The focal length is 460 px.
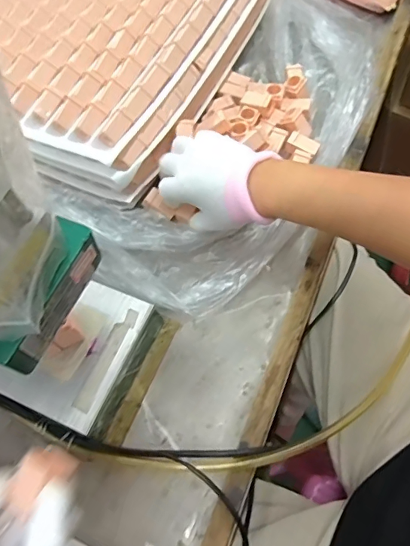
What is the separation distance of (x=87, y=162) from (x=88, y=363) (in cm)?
19.6

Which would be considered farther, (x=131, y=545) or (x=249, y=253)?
(x=249, y=253)

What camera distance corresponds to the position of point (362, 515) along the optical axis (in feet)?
1.36

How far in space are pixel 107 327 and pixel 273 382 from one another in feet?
0.51

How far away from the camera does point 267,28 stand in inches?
23.17

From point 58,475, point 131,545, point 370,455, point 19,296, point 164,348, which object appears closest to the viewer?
point 19,296

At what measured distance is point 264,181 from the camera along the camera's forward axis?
15.66 inches

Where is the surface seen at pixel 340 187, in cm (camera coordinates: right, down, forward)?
(11.3, -7.1, 37.8)

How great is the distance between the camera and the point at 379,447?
1.614 feet

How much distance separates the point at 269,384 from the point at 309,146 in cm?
27.8

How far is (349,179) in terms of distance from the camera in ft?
1.26

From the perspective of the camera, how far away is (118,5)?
52.3 centimetres

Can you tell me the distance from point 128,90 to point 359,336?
0.37 metres

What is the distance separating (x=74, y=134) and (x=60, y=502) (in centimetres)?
33.1

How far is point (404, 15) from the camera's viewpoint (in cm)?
59.2

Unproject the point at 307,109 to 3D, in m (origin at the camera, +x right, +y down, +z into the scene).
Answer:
(0.124, -0.197, 0.545)

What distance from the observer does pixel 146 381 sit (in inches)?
17.26

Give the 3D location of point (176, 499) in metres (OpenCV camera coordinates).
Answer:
(-0.025, 0.195, 0.398)

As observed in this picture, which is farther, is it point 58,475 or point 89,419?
point 89,419

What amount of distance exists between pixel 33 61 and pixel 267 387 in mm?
422

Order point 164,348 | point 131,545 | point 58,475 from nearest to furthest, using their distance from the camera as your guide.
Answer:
point 58,475
point 131,545
point 164,348

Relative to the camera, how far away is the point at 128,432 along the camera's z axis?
0.42 m
